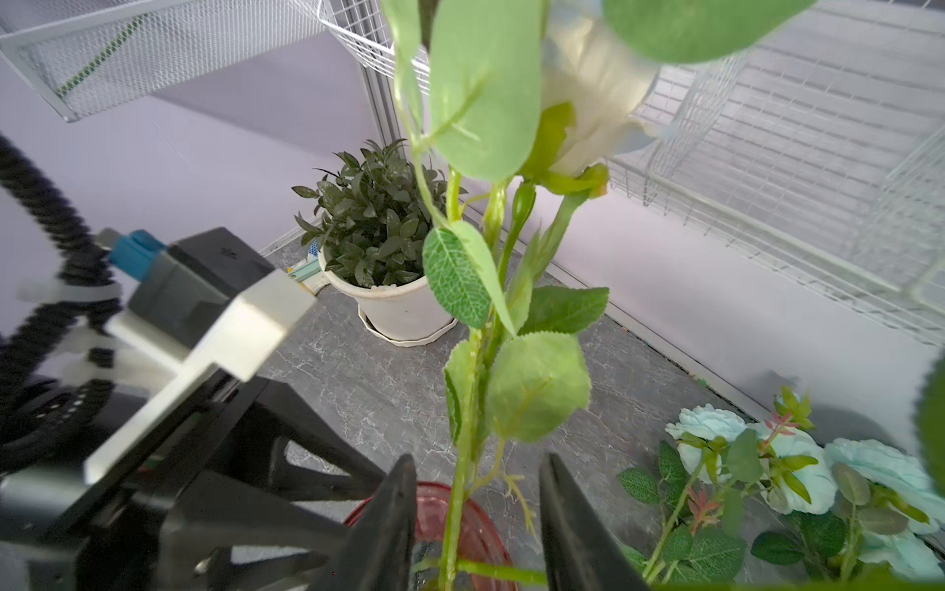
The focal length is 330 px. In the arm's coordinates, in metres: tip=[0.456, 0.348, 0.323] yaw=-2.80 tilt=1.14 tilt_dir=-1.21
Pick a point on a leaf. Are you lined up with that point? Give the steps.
Leaf: at (539, 380)
Where the gripper would land, going straight down: (485, 545)
Error right in the picture: about 0.021 m
Error up in the picture: about 0.027 m
Picture right, in the arm's axes = (cos(yaw), sin(yaw)) = (cos(-2.80), sin(-2.80)) = (-0.942, -0.335)
Picture up, in the arm's axes = (-sin(yaw), cos(yaw)) = (0.335, -0.942)
Move = error right * picture right + error up * picture up = 0.021 * (-0.942, -0.335) + 0.027 * (0.335, -0.942) = (-0.011, -0.032) m
New position = tip + move = (0.456, 0.348) + (-0.011, -0.032) = (0.445, 0.316) m
Length of the move = sqrt((-0.011)^2 + (-0.032)^2) = 0.034 m
Lined up (within 0.02 m)? 0.034 >= 0.02, so no
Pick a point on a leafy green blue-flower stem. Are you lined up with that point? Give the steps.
Leafy green blue-flower stem: at (677, 509)
Where the gripper would land, going straight down: (485, 545)
Error right in the picture: about 0.185 m
Error up in the picture: about 0.024 m
Picture right, in the arm's axes = (cos(yaw), sin(yaw)) = (cos(-2.80), sin(-2.80)) = (-0.942, -0.335)
Picture up, in the arm's axes = (-sin(yaw), cos(yaw)) = (0.335, -0.942)
Move = error right * picture right + error up * picture up = 0.185 * (-0.942, -0.335) + 0.024 * (0.335, -0.942) = (-0.166, -0.085) m
New position = tip + move = (0.456, 0.348) + (-0.166, -0.085) = (0.290, 0.263) m
Length of the move = sqrt((-0.166)^2 + (-0.085)^2) = 0.186 m
Lined up (within 0.02 m)? 0.186 >= 0.02, so no
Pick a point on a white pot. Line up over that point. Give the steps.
White pot: at (405, 312)
Where the gripper would land, going straight down: (485, 545)
Error right in the picture: about -0.088 m
Error up in the picture: about 0.199 m
Picture right, in the arm's axes = (cos(yaw), sin(yaw)) = (cos(-2.80), sin(-2.80)) = (-0.942, -0.335)
Picture up, in the arm's axes = (-sin(yaw), cos(yaw)) = (0.335, -0.942)
Move = error right * picture right + error up * picture up = -0.088 * (-0.942, -0.335) + 0.199 * (0.335, -0.942) = (0.150, -0.158) m
New position = tip + move = (0.456, 0.348) + (0.150, -0.158) = (0.606, 0.190) m
Length of the move = sqrt(0.150^2 + (-0.158)^2) = 0.218 m
Already lined up (within 0.02 m)? 0.218 >= 0.02, so no
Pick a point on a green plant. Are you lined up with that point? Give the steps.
Green plant: at (369, 235)
Where the gripper would land, going straight down: (485, 545)
Error right in the picture: about -0.123 m
Error up in the picture: about 0.253 m
Picture right, in the arm's axes = (cos(yaw), sin(yaw)) = (cos(-2.80), sin(-2.80)) = (-0.942, -0.335)
Picture up, in the arm's axes = (-sin(yaw), cos(yaw)) = (0.335, -0.942)
Move = error right * picture right + error up * picture up = -0.123 * (-0.942, -0.335) + 0.253 * (0.335, -0.942) = (0.201, -0.197) m
New position = tip + move = (0.456, 0.348) + (0.201, -0.197) = (0.657, 0.151) m
Length of the move = sqrt(0.201^2 + (-0.197)^2) = 0.281 m
Lined up (within 0.02 m)? 0.281 >= 0.02, so no
